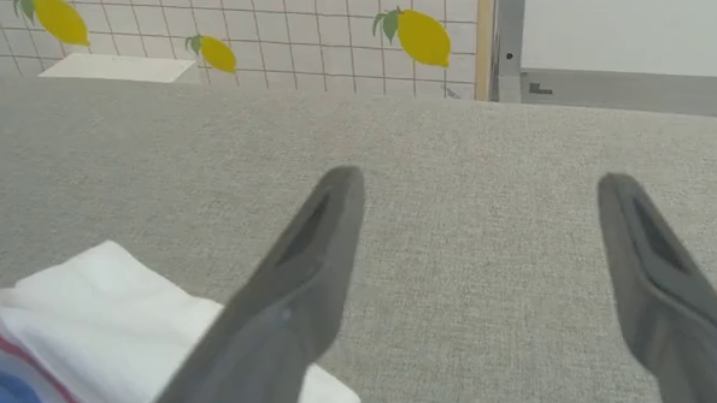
How much greater is the camera distance to point (66, 132) than to point (385, 247) (cm)? Round it. Tell me briefly.
Depth difference is 11 centimetres.
From where the camera sits, does point (182, 226) lie nearer than point (159, 353)?
No.
depth from camera for point (415, 252)
In cm, please. Round it. Tell me briefly.
Somewhere near 28 centimetres.
how far away is point (711, 159) from the camera in this shot
In cm, please. Round it. Tell me briefly.
About 32 centimetres from the camera.
What is the depth value of point (510, 183) (cm)? Round it. Tell me briefly.
Depth: 31 centimetres.
